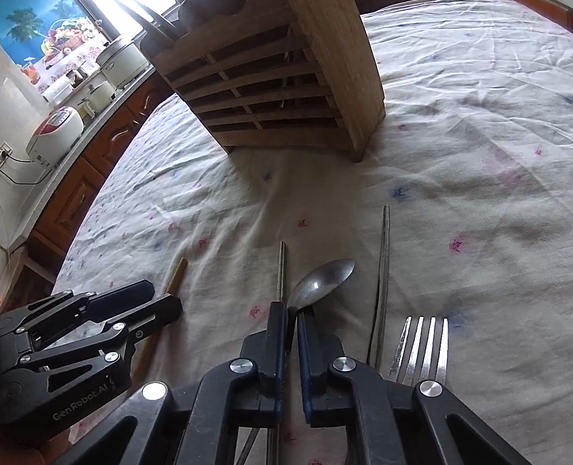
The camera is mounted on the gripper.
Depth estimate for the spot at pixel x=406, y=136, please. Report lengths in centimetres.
16.5 centimetres.

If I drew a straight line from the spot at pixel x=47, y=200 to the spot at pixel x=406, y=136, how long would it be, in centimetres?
108.5 centimetres.

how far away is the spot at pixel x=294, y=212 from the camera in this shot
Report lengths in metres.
0.170 metres.

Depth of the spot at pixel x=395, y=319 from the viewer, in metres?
0.109 metres.

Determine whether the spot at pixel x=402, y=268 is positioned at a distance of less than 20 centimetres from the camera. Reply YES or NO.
YES.

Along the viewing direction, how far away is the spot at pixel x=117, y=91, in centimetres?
133.8 centimetres.

